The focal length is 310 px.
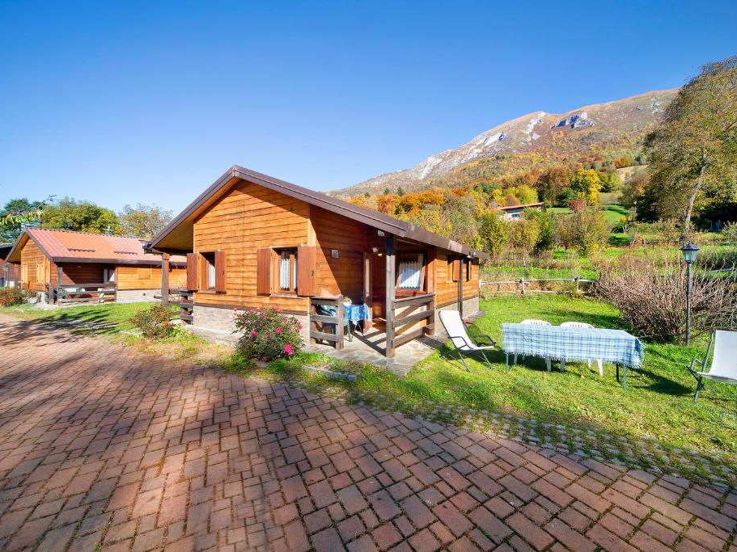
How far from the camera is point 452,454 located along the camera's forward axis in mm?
3083

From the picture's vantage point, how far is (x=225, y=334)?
28.5 ft

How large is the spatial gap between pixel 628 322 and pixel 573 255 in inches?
532

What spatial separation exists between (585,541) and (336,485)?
186cm

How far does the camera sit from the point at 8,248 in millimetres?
22888

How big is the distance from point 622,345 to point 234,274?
28.1 feet

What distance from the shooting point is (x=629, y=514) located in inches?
89.6

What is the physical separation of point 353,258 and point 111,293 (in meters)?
16.6

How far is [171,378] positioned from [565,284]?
17.0m

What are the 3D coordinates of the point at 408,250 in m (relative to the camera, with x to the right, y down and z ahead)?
(1.18, -0.73, 8.82)

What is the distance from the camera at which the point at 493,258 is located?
68.2 feet

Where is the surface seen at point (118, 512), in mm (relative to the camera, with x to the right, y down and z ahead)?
(-1909, 1815, 2459)

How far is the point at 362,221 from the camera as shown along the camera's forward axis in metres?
5.71

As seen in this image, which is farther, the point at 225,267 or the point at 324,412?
the point at 225,267

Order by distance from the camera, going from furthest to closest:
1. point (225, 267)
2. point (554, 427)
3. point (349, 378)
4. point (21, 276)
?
1. point (21, 276)
2. point (225, 267)
3. point (349, 378)
4. point (554, 427)

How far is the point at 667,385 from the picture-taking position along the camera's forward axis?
474 centimetres

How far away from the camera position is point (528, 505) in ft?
7.85

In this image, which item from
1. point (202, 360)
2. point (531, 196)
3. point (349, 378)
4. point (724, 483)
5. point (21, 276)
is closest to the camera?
point (724, 483)

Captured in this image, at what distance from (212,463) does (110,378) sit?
12.6 feet

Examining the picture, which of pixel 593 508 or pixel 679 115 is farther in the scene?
pixel 679 115

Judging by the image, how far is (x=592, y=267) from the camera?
54.0 ft

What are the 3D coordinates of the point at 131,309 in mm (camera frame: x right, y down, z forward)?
(-10805, 1538, 14640)

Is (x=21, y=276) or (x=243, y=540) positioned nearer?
(x=243, y=540)
